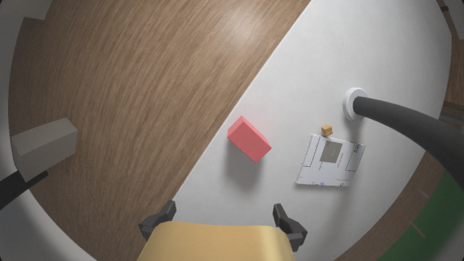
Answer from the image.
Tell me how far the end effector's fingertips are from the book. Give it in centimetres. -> ~35.9 centimeters.
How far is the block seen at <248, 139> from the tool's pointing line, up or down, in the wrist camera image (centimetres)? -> 2.2 centimeters up.
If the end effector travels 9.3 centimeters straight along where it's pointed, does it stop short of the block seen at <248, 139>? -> Yes.
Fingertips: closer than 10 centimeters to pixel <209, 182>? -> No.
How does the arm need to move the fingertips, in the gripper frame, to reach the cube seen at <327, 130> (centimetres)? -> 23.4 centimeters to the right; 3.0 centimeters up; 22.3 centimeters forward.
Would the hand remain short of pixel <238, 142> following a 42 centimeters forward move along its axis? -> No.
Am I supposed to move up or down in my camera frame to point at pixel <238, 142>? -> Up.
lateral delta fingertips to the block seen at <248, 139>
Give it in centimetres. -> 3.5 centimeters to the right.
